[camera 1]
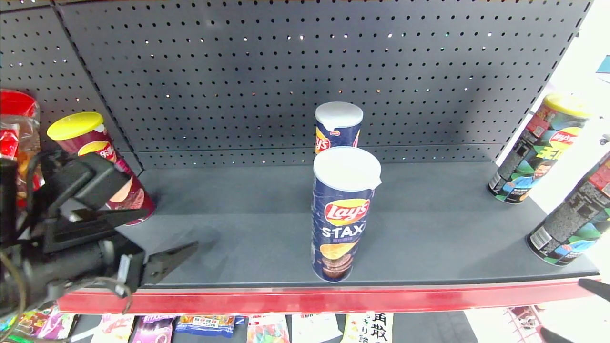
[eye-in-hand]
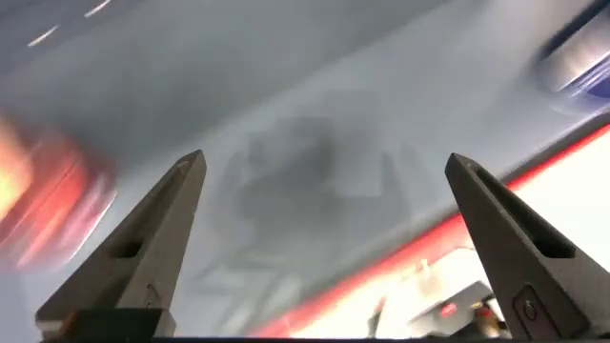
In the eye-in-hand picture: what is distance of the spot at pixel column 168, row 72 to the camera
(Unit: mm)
256 millimetres
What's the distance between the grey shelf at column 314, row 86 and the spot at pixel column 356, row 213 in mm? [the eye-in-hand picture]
103 millimetres
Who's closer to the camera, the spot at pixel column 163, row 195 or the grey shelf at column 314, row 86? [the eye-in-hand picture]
The spot at pixel column 163, row 195
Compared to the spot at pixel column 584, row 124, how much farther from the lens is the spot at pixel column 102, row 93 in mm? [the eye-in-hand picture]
43 millimetres
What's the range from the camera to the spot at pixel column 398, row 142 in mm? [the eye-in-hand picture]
221 millimetres
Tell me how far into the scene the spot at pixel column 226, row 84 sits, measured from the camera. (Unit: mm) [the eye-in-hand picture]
248 millimetres
